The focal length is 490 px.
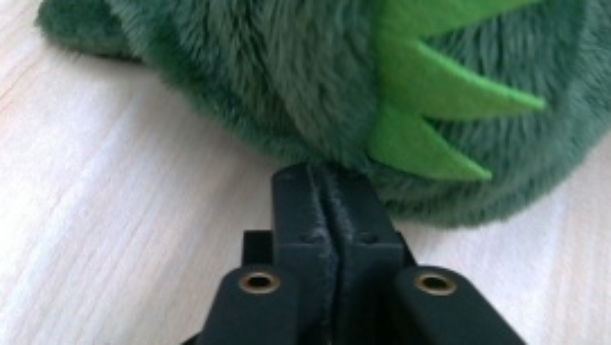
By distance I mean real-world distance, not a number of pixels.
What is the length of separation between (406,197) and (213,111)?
0.04 metres

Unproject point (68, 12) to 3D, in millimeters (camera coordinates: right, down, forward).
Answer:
(-65, -44, 129)

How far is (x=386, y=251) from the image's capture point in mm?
77

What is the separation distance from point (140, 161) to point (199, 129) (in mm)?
18

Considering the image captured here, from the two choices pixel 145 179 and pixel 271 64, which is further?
pixel 145 179

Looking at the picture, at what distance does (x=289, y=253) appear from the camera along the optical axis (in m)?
0.08

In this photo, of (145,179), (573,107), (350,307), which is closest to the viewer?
(350,307)

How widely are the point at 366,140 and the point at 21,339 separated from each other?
0.282ft

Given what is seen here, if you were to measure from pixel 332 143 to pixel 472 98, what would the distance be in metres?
0.03

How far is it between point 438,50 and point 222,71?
0.150ft

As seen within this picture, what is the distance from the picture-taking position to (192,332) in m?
0.11

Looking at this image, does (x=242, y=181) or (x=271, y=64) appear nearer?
(x=271, y=64)

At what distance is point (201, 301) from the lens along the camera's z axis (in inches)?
4.48

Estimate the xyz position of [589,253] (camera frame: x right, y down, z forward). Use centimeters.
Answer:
(7.8, 2.2, 13.9)

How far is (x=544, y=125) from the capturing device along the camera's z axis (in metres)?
0.10

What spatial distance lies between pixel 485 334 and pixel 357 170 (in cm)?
4.0

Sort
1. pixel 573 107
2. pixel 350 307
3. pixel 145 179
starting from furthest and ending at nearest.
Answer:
pixel 145 179 → pixel 573 107 → pixel 350 307

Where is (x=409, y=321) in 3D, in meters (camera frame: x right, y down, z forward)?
(0.014, 0.020, 0.066)

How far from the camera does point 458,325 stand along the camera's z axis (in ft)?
0.21

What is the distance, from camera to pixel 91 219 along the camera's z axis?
0.12 metres

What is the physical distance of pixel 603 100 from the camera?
109 mm

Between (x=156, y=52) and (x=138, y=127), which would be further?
(x=138, y=127)

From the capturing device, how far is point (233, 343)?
0.06 m
